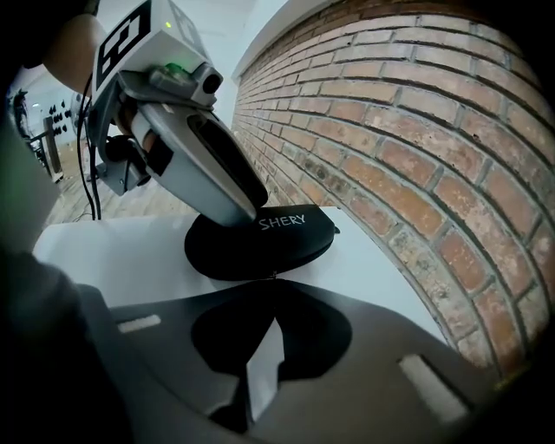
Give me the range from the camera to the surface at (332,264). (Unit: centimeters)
roughly 16.5 centimeters
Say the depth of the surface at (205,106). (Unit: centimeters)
roughly 9.2 centimeters
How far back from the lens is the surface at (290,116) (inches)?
roughly 17.4 inches
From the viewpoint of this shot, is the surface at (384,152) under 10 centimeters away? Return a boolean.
false
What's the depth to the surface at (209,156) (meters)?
roughly 0.066 meters
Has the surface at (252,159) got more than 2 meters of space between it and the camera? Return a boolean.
false
